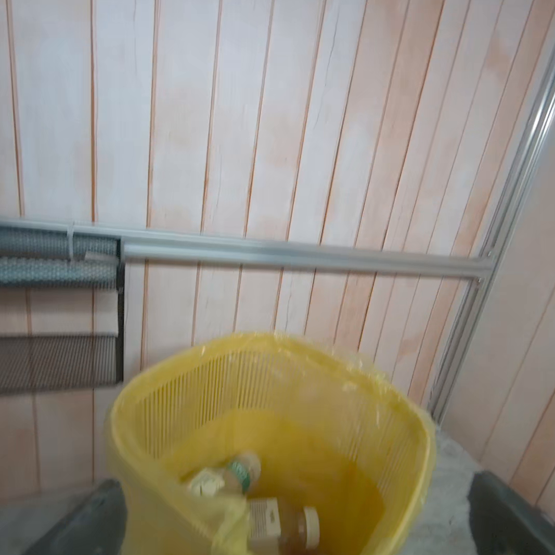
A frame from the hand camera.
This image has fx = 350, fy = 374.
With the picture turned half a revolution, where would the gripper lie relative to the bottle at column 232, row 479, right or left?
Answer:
left
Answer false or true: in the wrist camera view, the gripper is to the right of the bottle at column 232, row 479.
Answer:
true
